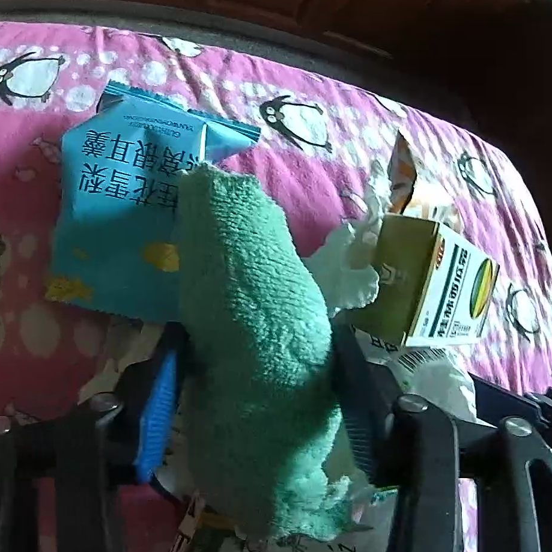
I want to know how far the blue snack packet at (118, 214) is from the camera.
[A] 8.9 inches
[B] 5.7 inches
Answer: B
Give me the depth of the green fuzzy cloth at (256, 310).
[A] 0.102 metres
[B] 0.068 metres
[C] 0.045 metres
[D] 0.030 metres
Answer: A
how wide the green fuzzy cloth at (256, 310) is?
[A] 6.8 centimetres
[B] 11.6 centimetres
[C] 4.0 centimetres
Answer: C
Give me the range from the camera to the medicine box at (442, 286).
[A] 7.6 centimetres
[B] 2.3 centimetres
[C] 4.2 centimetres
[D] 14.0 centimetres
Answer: D
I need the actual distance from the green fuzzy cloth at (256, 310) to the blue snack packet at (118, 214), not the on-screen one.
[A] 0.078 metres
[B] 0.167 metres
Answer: A
